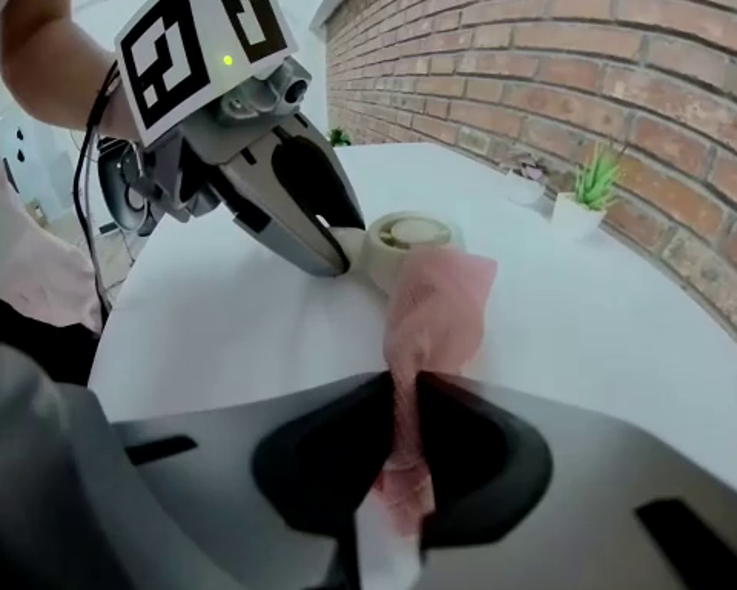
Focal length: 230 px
**Question:** Out of pixel (x=562, y=182) and pixel (x=266, y=257), which is closer in? Answer in JSON.
**Answer:** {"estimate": "pixel (x=266, y=257)"}

**Question:** So which is further, pixel (x=575, y=86) or pixel (x=330, y=59)? Answer in JSON.
**Answer:** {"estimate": "pixel (x=330, y=59)"}

**Question:** what is distance of pixel (x=346, y=97) to the camera
I need it in inches. Answer in JSON.
**Answer:** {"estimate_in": 43.9}

**Question:** does pixel (x=413, y=122) sit further than 9.6 in away from the lens
Answer in JSON.
**Answer:** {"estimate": true}

**Question:** Depth to pixel (x=427, y=215), please. I need it in inches. Answer in JSON.
**Answer:** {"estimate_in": 6.5}

**Question:** Find the real distance, not the image one, between pixel (x=575, y=86) and pixel (x=266, y=257). I need it in inches. Answer in JSON.
**Answer:** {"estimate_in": 19.0}

